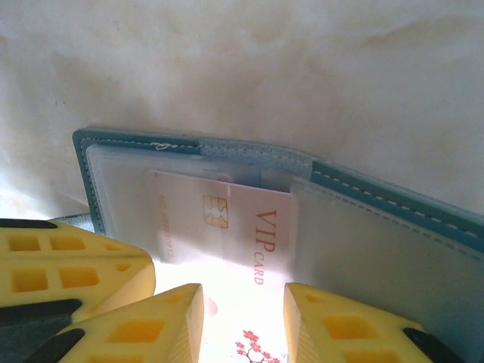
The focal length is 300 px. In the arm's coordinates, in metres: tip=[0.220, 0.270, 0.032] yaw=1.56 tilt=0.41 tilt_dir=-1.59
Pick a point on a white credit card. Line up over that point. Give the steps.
White credit card: pixel (249, 227)
Spot straight below the gripper: (257, 273)
Offset right in the image ≈ -0.003 m
Offset up in the image ≈ 0.018 m
Image right, in the arm's axes = (cos(yaw), sin(yaw)) = (cos(1.56), sin(1.56)) = (0.011, 1.000)
Image up, in the arm's axes = (-sin(yaw), cos(yaw)) = (-1.000, 0.011)
Move = offset right × image right + offset up × image up = -0.003 × (0.011, 1.000) + 0.018 × (-1.000, 0.011) = (-0.018, -0.003) m
Target = tip + move = (0.220, 0.270) + (-0.018, -0.003) = (0.202, 0.267) m
Distance to move = √((-0.018)² + (-0.003)²) = 0.018 m
Lined up before moving (within 0.02 m)? 0.018 < 0.02, so yes
